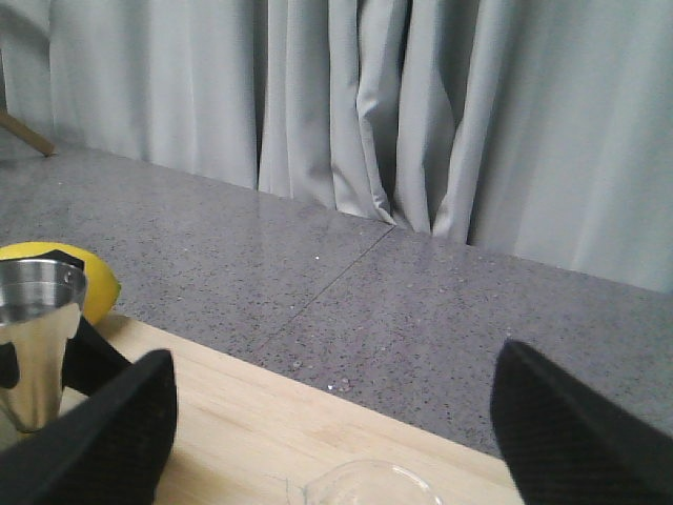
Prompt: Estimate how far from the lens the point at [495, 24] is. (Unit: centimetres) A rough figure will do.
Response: I'd estimate 49 centimetres.

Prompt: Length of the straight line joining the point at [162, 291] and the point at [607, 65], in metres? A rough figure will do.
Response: About 0.46 metres apart.

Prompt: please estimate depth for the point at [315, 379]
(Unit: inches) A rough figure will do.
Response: About 14 inches.

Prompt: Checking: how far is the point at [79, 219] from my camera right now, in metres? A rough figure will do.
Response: It's about 0.56 metres away.

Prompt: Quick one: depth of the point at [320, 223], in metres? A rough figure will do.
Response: The depth is 0.60 metres.

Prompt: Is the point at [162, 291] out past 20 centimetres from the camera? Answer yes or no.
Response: yes

